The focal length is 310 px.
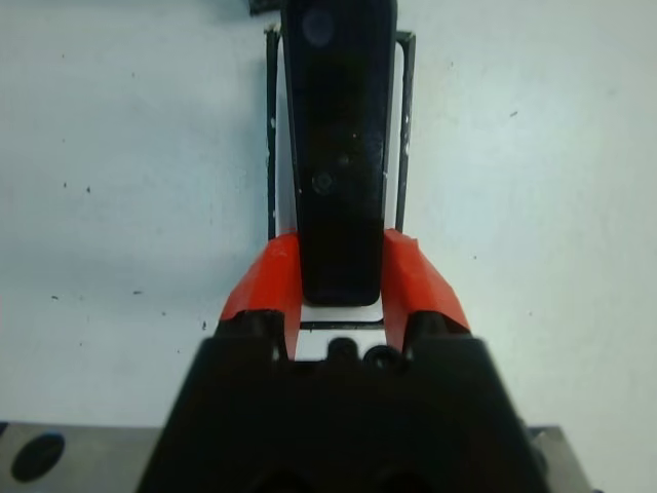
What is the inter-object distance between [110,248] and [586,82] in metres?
0.21

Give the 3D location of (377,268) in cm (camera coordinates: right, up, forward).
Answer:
(1.5, -0.1, 11.6)

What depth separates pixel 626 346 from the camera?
0.15 m

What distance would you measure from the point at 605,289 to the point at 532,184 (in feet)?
0.21

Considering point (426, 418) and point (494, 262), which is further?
point (494, 262)

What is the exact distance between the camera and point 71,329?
0.438 ft

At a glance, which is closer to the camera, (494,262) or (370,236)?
(370,236)

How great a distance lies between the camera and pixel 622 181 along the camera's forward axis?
0.14 m

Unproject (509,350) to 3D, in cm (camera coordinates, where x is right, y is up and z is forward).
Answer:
(8.3, -4.1, 14.8)

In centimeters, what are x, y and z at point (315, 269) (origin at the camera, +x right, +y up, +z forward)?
(-0.9, -0.1, 11.6)

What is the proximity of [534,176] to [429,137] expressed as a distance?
0.05 meters

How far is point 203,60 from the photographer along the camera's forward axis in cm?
11.5

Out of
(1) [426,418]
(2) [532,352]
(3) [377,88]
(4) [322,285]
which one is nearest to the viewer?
(1) [426,418]

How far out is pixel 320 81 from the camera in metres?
0.09

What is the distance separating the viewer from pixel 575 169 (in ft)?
0.43

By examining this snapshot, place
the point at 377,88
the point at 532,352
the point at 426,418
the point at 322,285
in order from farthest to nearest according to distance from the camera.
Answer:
the point at 532,352 → the point at 322,285 → the point at 377,88 → the point at 426,418

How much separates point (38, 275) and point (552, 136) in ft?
0.74

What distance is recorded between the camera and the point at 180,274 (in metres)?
0.13

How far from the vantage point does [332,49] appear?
8.6 cm

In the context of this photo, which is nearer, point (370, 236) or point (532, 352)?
point (370, 236)

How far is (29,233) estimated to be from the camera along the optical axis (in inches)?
4.92

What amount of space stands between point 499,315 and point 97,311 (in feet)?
0.59

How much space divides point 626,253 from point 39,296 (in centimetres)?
26.6
